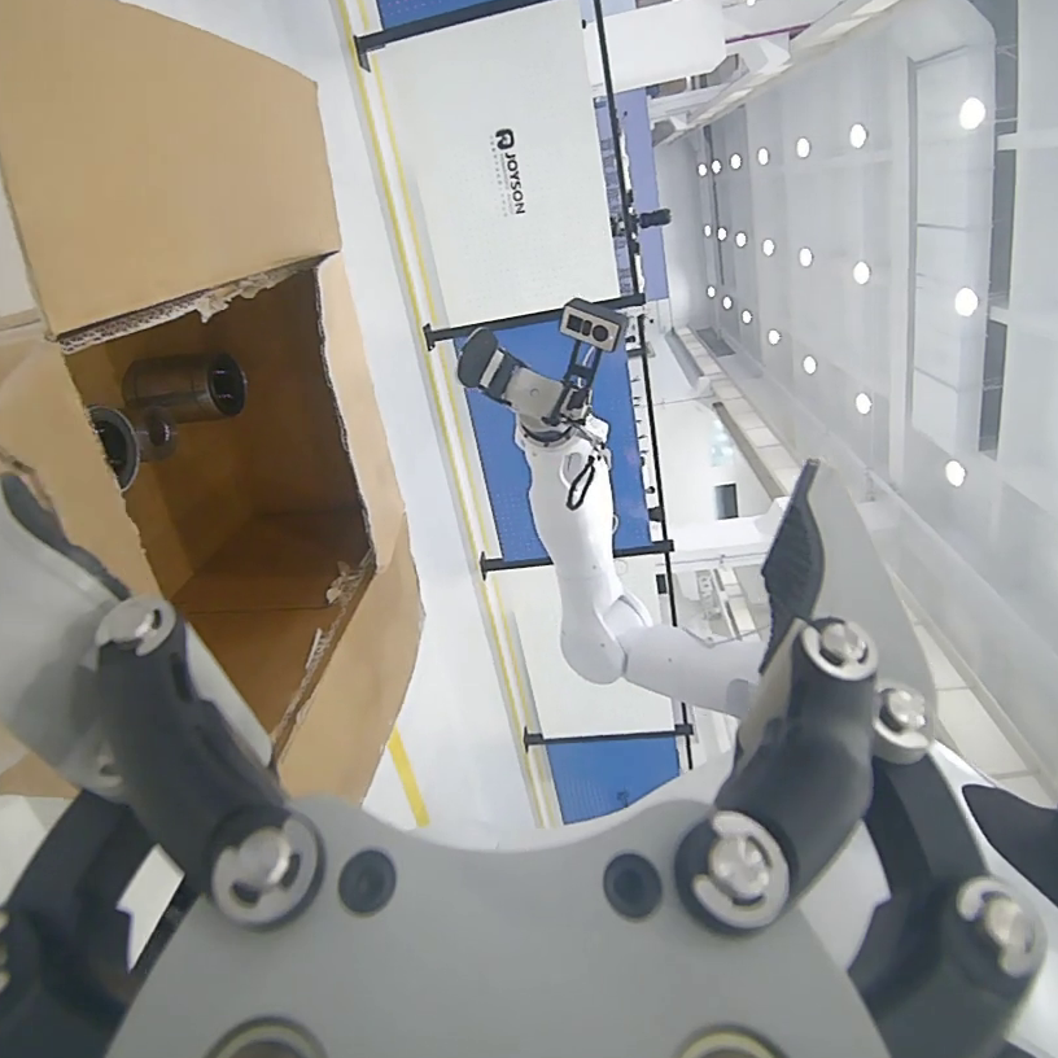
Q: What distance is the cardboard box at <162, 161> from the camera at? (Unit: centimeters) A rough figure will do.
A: Around 26cm
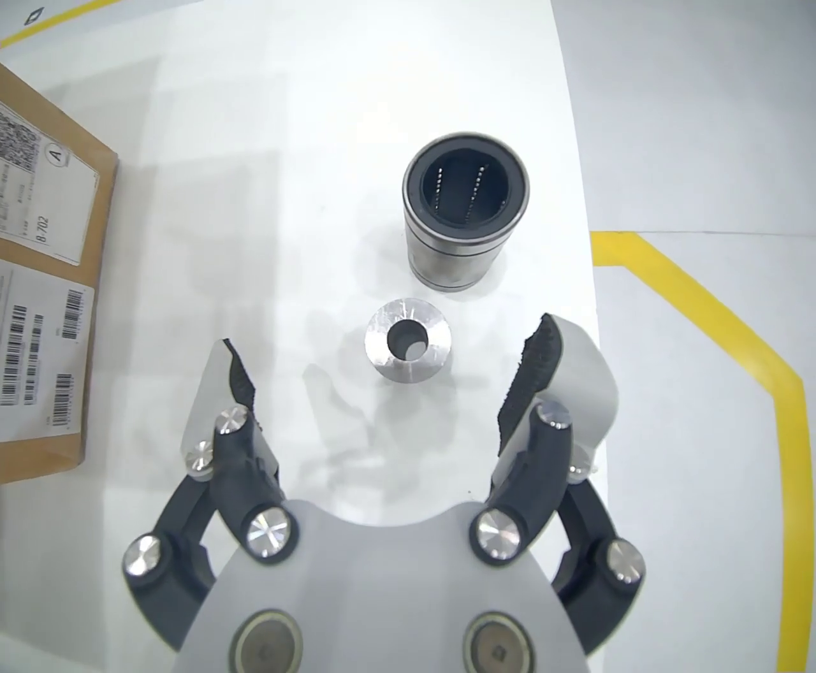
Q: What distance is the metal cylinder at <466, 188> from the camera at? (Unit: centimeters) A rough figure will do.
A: Around 14cm
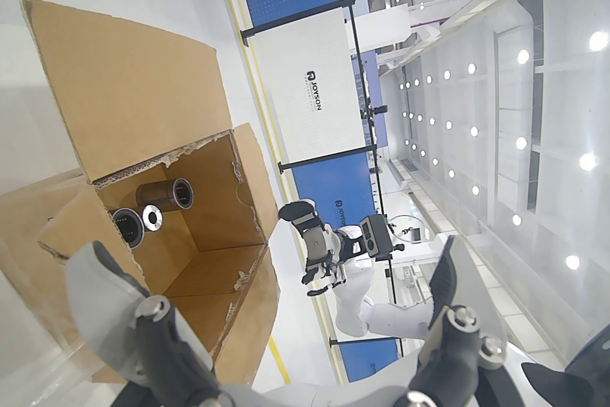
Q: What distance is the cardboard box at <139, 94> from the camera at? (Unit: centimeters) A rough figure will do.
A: Around 24cm
